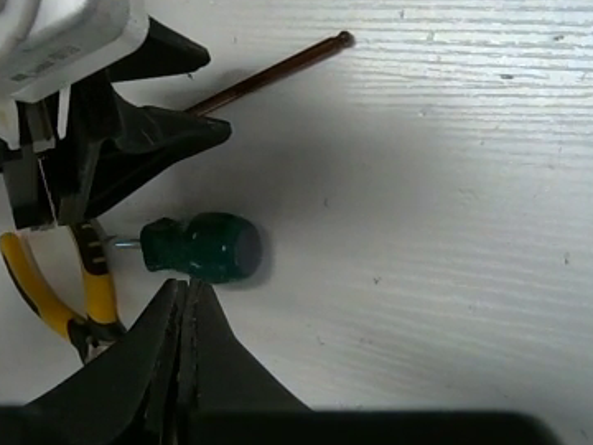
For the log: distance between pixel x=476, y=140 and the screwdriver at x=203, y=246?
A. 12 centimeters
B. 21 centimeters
A
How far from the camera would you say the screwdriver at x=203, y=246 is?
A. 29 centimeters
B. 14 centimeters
A
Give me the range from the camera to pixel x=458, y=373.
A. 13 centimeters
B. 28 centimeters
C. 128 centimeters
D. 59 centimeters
B
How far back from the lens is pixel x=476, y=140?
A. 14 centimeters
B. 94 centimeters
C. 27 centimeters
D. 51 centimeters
C
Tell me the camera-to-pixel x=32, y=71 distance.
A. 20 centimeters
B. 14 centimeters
B
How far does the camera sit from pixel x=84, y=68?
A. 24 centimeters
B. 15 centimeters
B
